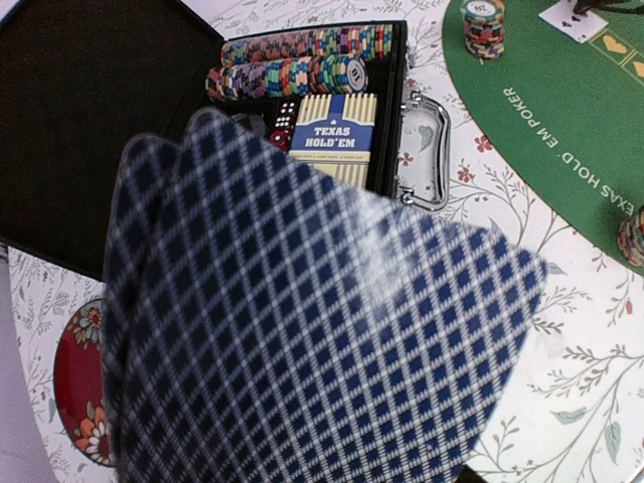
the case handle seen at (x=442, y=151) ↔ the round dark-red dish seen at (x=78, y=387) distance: 403 millimetres
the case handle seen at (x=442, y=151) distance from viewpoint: 252 millimetres
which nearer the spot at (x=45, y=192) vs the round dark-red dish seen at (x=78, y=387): the spot at (x=45, y=192)
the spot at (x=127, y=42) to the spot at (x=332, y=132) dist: 220 millimetres
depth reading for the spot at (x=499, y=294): 48 millimetres
